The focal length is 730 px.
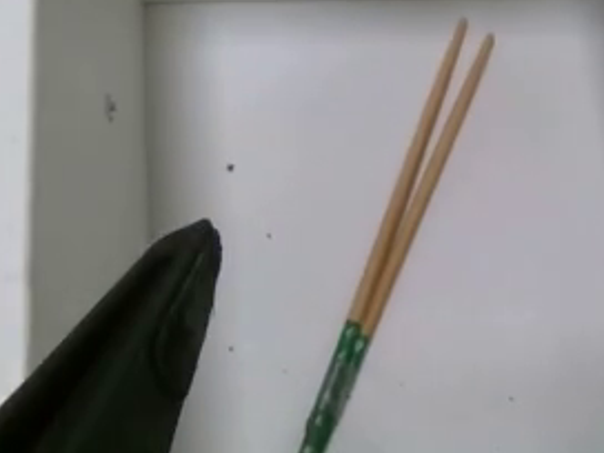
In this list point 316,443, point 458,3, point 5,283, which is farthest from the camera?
point 458,3

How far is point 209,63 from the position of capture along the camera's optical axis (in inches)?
13.55

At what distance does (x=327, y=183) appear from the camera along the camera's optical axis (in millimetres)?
321

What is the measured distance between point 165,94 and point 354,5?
96 millimetres

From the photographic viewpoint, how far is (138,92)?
0.33 meters

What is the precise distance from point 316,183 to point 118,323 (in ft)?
0.73

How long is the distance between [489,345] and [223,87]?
0.16 m

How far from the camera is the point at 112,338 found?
0.10 m

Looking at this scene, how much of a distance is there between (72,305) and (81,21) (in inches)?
3.63

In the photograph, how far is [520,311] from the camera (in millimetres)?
299

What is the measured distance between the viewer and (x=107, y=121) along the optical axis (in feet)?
0.85

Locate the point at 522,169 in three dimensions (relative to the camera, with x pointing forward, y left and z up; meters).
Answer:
(0.321, -0.100, 0.026)

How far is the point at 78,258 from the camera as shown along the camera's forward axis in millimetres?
211

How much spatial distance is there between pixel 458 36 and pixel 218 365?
0.604ft

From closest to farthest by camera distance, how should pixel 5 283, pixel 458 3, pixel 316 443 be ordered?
pixel 5 283, pixel 316 443, pixel 458 3

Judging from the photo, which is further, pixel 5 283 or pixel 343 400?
pixel 343 400

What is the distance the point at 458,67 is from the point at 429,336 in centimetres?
12.8

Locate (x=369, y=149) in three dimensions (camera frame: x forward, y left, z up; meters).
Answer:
(0.326, -0.031, 0.034)

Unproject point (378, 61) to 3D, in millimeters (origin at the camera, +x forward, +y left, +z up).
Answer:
(340, -36, 76)

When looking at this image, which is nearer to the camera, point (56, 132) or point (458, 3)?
point (56, 132)

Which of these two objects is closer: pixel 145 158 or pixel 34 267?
pixel 34 267

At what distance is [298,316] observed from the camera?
0.995ft

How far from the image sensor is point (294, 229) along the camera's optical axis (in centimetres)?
31.6
